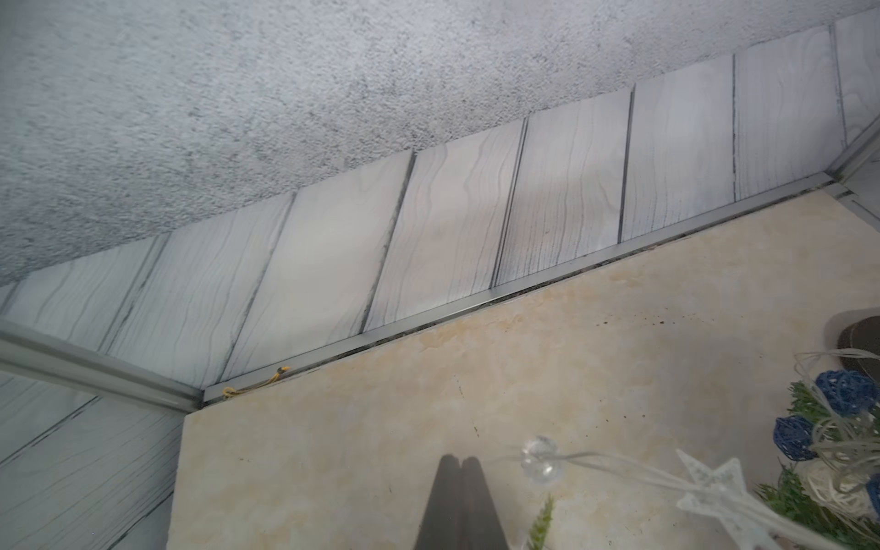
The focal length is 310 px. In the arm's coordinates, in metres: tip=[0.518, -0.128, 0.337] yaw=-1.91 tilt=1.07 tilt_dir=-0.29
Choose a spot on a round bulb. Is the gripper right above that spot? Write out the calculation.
Round bulb: pixel (540, 459)
Spot straight below the gripper: (477, 501)
Gap right in the picture ≈ 0.080 m
Gap up in the picture ≈ 0.041 m
Picture right, in the arm's axes = (cos(yaw), sin(yaw)) = (cos(-1.91), sin(-1.91)) = (-0.333, -0.943)
Picture up, in the arm's axes = (-sin(yaw), cos(yaw)) = (0.943, -0.333)
Move = gap right * picture right + gap up * picture up = 0.080 * (-0.333, -0.943) + 0.041 * (0.943, -0.333) = (0.012, -0.089) m
New position = tip + move = (0.518, -0.128) + (0.012, -0.089) = (0.530, -0.217) m
Distance to move = sqrt(0.012^2 + (-0.089)^2) = 0.090 m
Lined up (within 0.02 m)? 0.090 >= 0.02, so no
